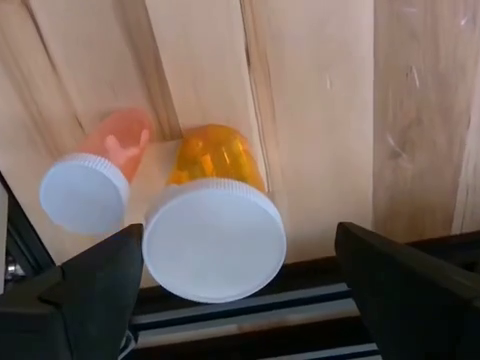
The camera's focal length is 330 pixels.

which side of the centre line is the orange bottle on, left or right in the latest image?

Left.

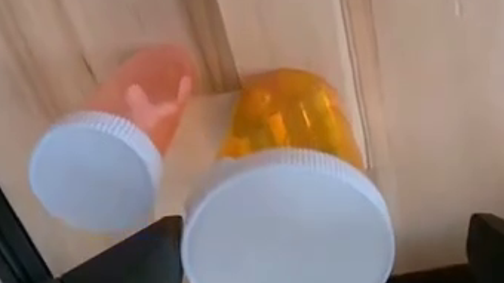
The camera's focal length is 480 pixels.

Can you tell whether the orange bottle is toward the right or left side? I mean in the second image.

Left.

